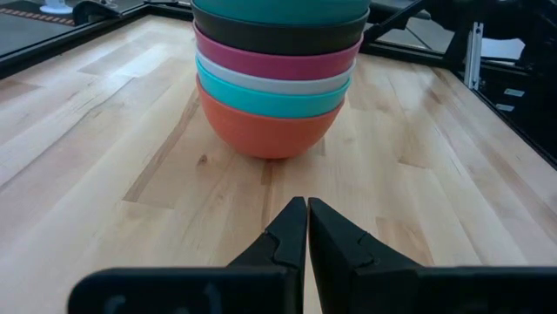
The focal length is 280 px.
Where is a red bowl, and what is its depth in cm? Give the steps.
Position in the image: (267, 138)
Opposite edges: (205, 114), (325, 132)
Size in pixels = √((325 - 205)² + (132 - 114)²) = 121 px
True size ≈ 11.3 cm
Distance from the camera = focal length × true size / size in pixels = 280 × 11.3 / 121 = 26.1 cm
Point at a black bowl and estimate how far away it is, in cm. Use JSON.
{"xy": [258, 37], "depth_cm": 19.0}
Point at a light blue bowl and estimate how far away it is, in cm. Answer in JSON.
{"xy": [258, 103], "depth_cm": 22.4}
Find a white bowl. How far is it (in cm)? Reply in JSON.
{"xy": [277, 86], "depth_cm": 21.5}
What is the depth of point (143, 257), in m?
0.185
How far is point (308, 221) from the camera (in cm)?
9.1
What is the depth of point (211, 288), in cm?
3.5
